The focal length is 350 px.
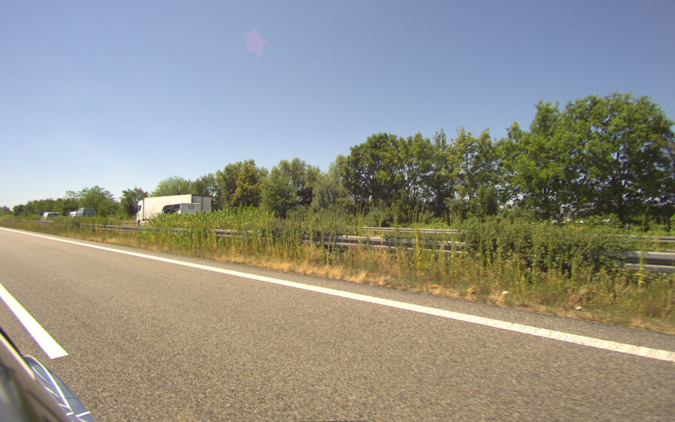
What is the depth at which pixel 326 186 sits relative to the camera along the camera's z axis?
40.8 metres

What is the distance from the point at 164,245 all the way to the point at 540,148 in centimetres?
2699

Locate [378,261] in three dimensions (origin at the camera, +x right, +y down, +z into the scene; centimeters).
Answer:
(111, 121, 841)

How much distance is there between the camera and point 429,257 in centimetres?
802

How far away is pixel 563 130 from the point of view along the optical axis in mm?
25709

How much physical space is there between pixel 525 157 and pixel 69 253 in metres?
29.4

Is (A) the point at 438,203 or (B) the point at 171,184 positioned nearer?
(A) the point at 438,203

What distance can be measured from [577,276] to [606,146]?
22946mm

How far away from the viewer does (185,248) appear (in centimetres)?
1362

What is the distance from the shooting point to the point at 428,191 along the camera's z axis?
124 feet

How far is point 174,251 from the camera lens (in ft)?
44.0

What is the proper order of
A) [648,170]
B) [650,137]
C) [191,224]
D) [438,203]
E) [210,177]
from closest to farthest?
[191,224], [650,137], [648,170], [438,203], [210,177]

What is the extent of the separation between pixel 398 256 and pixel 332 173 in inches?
1410

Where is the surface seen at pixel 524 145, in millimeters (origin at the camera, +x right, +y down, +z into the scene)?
(15764, -5122, 28741)

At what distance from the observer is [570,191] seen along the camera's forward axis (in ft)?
97.0

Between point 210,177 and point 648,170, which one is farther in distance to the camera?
point 210,177

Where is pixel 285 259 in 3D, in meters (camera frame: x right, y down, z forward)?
(-1.41, 1.43, 10.55)

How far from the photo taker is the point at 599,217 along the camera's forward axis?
23147 mm

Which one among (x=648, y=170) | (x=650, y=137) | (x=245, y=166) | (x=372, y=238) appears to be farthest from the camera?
(x=245, y=166)

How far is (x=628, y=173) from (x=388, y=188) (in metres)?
19.2

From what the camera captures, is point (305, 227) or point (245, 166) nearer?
point (305, 227)

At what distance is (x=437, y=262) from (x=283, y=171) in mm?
40733

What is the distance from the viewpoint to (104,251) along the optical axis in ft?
46.6
